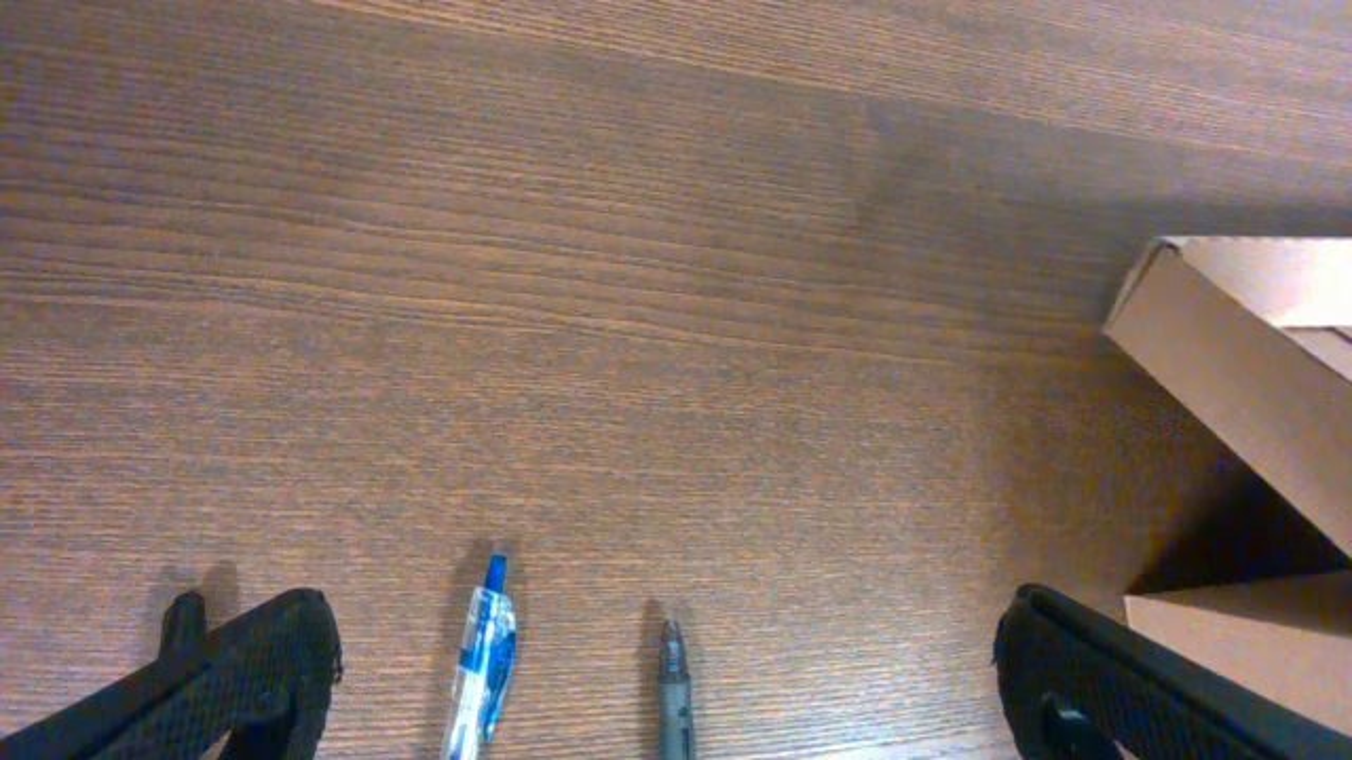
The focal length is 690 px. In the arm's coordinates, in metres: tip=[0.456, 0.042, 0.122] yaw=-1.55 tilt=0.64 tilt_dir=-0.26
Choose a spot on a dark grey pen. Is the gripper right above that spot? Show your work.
Dark grey pen: at (672, 676)
Spot straight below the gripper: (594, 545)
Gap right in the picture ≈ 0.025 m
Gap up in the picture ≈ -0.041 m
Picture right, in the arm's axes = (cos(yaw), sin(yaw)) = (cos(-1.55), sin(-1.55)) = (0.021, -1.000)
Picture up, in the arm's axes = (-sin(yaw), cos(yaw)) = (1.000, 0.021)
Move = gap right · picture right + gap up · picture up = 0.025 · (0.021, -1.000) + (-0.041) · (1.000, 0.021) = (-0.040, -0.026) m
New position = tip + move = (0.456, 0.042) + (-0.040, -0.026) = (0.416, 0.016) m
Length of the move = √((-0.040)² + (-0.026)²) = 0.048 m
Lined up (within 0.02 m)? 0.048 ≥ 0.02, so no
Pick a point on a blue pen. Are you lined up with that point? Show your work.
Blue pen: at (491, 625)
Spot straight below the gripper: (594, 545)
Gap right in the picture ≈ -0.031 m
Gap up in the picture ≈ -0.023 m
Picture right, in the arm's axes = (cos(yaw), sin(yaw)) = (cos(-1.55), sin(-1.55)) = (0.021, -1.000)
Picture up, in the arm's axes = (-sin(yaw), cos(yaw)) = (1.000, 0.021)
Move = gap right · picture right + gap up · picture up = -0.031 · (0.021, -1.000) + (-0.023) · (1.000, 0.021) = (-0.024, 0.031) m
New position = tip + move = (0.456, 0.042) + (-0.024, 0.031) = (0.432, 0.073) m
Length of the move = √((-0.024)² + 0.031²) = 0.039 m
Lined up (within 0.02 m)? 0.039 ≥ 0.02, so no
